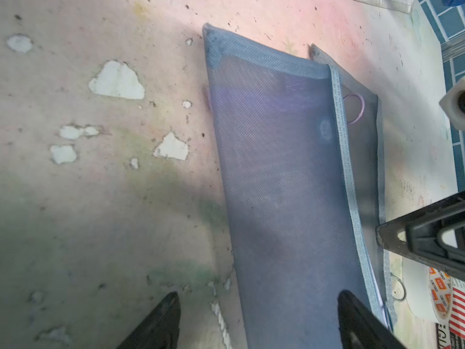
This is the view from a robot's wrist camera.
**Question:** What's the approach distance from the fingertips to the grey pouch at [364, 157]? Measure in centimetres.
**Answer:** Close to 14.3 centimetres.

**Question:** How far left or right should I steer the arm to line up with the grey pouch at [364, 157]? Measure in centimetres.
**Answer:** That's 11.2 centimetres right.

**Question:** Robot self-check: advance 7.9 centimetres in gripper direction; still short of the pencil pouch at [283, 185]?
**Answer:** No.

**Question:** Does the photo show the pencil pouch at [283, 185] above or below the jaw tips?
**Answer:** In the photo, the pencil pouch at [283, 185] is above the jaw tips.

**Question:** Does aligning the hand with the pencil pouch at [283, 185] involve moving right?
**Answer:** Yes.

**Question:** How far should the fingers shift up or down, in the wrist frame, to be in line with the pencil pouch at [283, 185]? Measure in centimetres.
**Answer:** Shift 1.9 centimetres up to line up.

